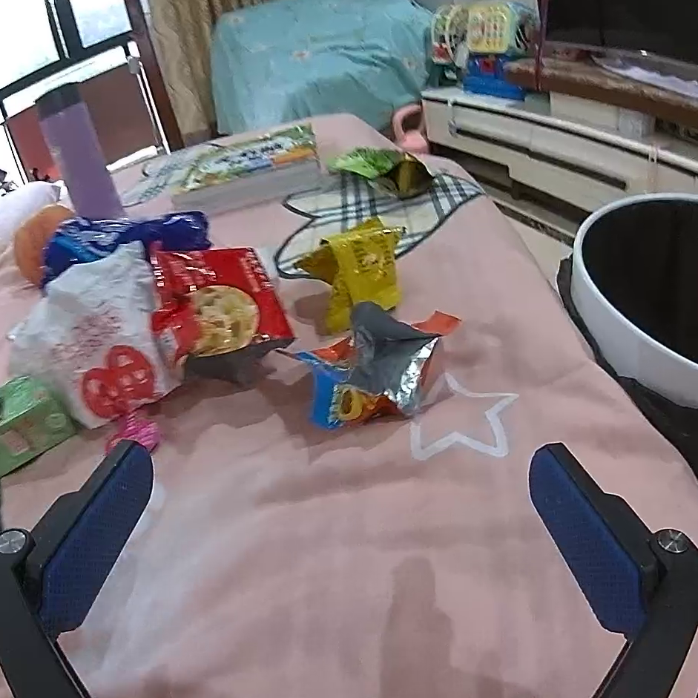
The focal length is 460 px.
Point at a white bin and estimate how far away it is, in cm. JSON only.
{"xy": [662, 352], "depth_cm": 15.7}
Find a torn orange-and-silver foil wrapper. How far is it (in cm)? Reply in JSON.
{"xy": [373, 366], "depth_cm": 19.8}
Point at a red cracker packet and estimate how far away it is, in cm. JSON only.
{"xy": [219, 308], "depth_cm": 22.2}
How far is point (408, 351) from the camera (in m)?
0.198
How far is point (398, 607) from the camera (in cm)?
13.3
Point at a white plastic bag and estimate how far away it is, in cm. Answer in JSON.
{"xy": [100, 338], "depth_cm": 21.9}
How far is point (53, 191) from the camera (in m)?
1.902
